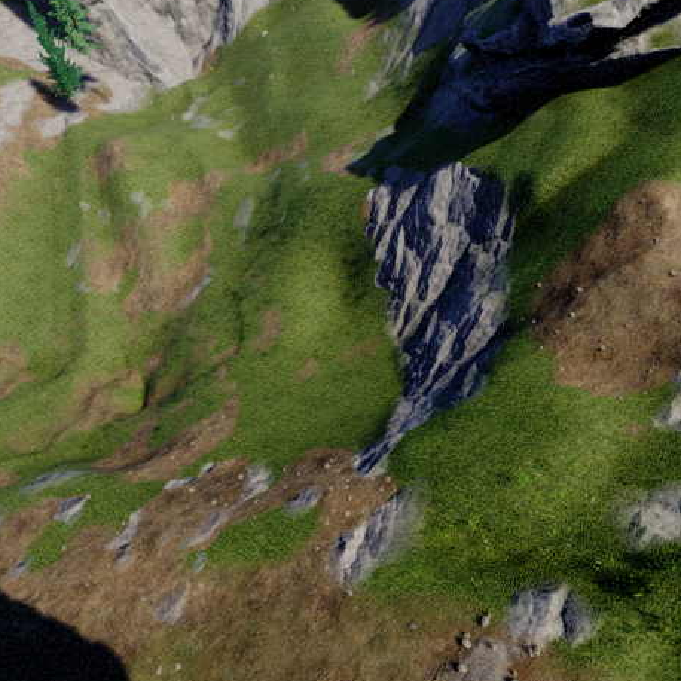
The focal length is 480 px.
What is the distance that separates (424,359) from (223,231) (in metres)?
27.8

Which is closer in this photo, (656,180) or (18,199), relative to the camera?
(656,180)

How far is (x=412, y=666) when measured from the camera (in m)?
13.9

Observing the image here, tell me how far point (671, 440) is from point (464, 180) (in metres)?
20.7

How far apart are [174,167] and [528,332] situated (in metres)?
43.9

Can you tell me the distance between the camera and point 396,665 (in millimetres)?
14106

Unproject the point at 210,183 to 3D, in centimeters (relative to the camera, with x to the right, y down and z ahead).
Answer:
(-1373, -1607, 5090)

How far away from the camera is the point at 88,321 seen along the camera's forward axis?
44.8 meters

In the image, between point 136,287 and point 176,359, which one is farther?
point 136,287

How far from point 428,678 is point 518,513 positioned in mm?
6711

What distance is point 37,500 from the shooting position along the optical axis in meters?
25.1

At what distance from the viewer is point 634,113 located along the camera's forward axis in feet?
90.6

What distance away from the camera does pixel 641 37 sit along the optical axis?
94.4 feet

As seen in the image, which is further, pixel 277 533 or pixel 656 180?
pixel 656 180

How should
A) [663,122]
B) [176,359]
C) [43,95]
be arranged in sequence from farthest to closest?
[43,95] → [176,359] → [663,122]

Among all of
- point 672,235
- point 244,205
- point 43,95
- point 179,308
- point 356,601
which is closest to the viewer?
point 356,601

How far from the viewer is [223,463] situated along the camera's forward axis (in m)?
26.6

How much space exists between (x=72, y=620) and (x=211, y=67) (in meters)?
67.4

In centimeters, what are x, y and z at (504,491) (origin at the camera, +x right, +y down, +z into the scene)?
(620, 581, 1807)

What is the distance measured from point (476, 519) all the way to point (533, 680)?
5.86m

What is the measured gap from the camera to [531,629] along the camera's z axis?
45.3ft

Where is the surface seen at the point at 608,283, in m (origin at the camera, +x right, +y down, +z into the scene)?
(11.93, -2.40, 22.76)

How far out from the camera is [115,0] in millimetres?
62270
